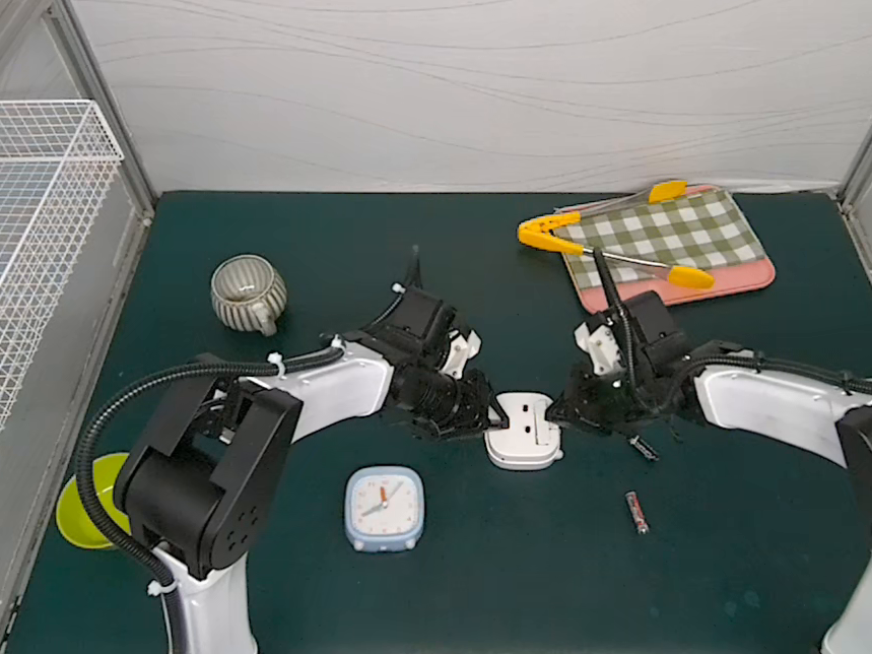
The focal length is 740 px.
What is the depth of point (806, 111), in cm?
115.5
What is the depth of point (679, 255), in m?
1.16
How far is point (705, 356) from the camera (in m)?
0.71
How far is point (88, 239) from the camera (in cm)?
74.7
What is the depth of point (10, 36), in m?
0.86
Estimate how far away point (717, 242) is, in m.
1.17
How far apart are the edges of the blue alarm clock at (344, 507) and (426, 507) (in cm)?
9.6
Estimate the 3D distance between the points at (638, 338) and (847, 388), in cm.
23.5
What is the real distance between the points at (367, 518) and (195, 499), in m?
0.38
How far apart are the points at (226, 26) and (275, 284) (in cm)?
36.4
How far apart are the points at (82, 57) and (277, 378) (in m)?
0.71
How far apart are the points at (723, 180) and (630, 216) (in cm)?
19.7
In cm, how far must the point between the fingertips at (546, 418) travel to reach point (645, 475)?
14.6
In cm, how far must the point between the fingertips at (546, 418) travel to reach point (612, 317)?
20.8
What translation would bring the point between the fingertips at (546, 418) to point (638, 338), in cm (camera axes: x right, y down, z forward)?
7.8, -11.7, -16.2
